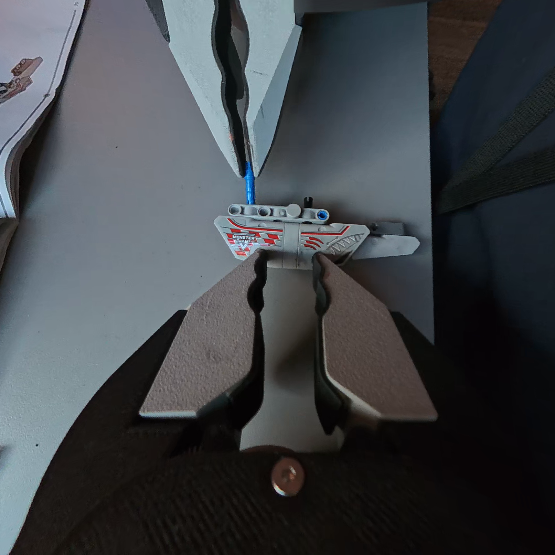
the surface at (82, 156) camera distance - 18.4 cm.
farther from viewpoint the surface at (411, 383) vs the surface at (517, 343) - The surface at (517, 343).
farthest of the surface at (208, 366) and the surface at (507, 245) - The surface at (507, 245).
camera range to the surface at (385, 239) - 15.5 cm.
